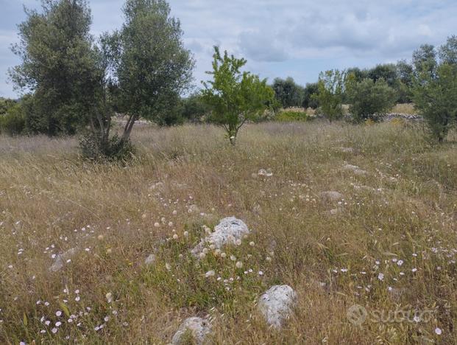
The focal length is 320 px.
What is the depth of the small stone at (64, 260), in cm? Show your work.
Endpoints: (49, 269), (76, 248)
Actual span ~ 35.9 cm
Span in pixels = sqrt((76 - 49)**2 + (269 - 248)**2) = 34 px
Distance from the camera = focal length * actual span / span in pixels = 320 * 35.9 / 34 = 337.9 cm
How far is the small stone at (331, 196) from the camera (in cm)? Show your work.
Endpoints: (320, 195), (343, 196)
Actual span ~ 34.5 cm
Span in pixels = sqrt((343 - 320)**2 + (196 - 195)**2) = 23 px
Distance from the camera = focal length * actual span / span in pixels = 320 * 34.5 / 23 = 480.0 cm
